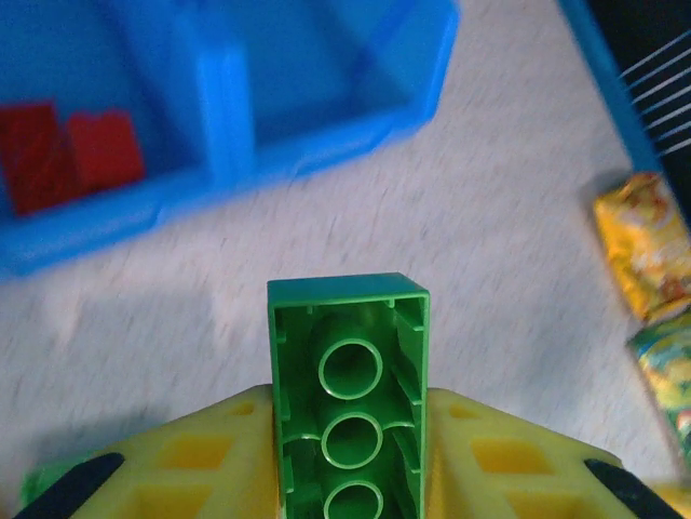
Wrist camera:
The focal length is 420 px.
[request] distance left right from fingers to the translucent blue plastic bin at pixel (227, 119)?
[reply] Left 0.059 meters
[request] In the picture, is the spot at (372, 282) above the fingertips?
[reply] Yep
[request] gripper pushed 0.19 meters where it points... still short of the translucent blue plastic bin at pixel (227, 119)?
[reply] Nope
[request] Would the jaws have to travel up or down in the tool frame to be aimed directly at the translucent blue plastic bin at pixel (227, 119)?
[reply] Up
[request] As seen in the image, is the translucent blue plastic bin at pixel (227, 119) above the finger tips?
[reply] Yep
